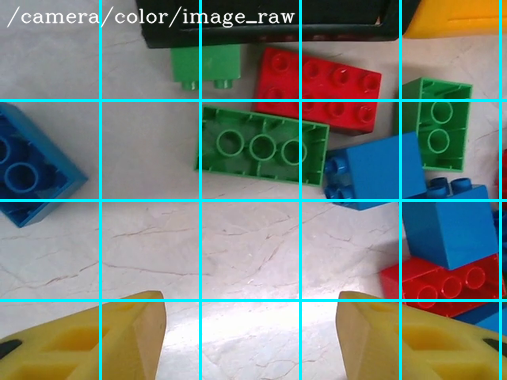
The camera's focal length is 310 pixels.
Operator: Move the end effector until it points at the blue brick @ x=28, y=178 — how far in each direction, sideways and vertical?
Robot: 4.1 inches left; 0.6 inches up.
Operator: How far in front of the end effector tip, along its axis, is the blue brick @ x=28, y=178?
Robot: About 2.5 inches.
